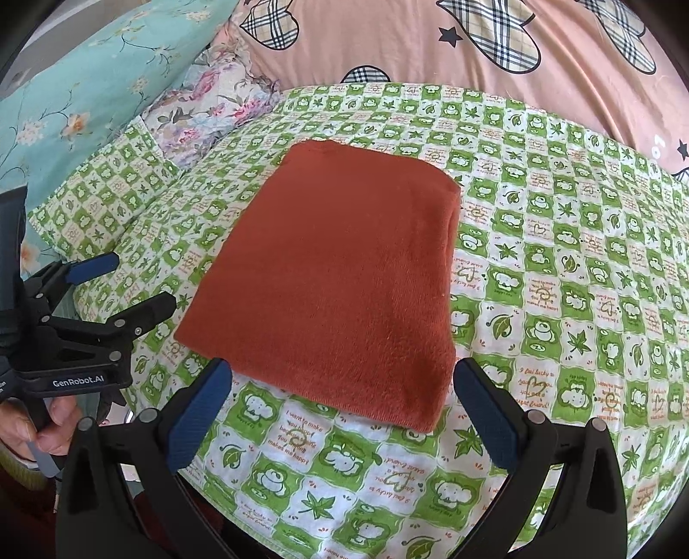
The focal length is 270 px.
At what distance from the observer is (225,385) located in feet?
0.321

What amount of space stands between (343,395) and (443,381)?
0.066 metres

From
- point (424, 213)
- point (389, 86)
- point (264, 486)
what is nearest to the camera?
point (264, 486)

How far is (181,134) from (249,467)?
66.6 centimetres

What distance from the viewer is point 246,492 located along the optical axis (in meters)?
0.145

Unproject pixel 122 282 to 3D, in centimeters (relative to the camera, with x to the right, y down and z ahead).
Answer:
(-35.7, 0.1, 31.7)

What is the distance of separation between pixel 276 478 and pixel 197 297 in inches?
7.12

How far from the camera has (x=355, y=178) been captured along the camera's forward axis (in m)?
0.278

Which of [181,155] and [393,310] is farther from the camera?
[181,155]

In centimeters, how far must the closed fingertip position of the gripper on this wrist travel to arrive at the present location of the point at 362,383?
4.7

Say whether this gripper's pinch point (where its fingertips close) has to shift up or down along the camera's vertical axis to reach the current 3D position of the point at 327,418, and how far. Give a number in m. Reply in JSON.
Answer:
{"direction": "down", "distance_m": 0.064}

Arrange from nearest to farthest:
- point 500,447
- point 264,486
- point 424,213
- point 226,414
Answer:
point 500,447 → point 264,486 → point 226,414 → point 424,213

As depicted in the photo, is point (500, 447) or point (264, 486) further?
point (264, 486)

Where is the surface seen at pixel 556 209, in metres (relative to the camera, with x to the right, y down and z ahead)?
(0.274, -0.093, 0.245)

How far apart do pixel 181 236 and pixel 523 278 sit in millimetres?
446

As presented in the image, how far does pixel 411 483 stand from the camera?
0.137m

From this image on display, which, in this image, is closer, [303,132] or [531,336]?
[531,336]

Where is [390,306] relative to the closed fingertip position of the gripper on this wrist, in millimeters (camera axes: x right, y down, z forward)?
(33, -19, 57)

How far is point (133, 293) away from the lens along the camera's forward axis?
29.3 cm

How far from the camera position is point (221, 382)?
95mm

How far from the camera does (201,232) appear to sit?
0.338 m

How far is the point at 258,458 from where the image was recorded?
0.159 meters

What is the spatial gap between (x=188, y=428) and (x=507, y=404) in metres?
0.107

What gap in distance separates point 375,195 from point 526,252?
0.569ft

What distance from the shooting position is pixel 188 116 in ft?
1.534

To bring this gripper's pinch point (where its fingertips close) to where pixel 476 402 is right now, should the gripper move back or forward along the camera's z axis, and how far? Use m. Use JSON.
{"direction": "back", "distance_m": 0.046}

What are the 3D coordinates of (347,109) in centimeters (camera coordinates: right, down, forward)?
(1.1, -34.7, 45.1)
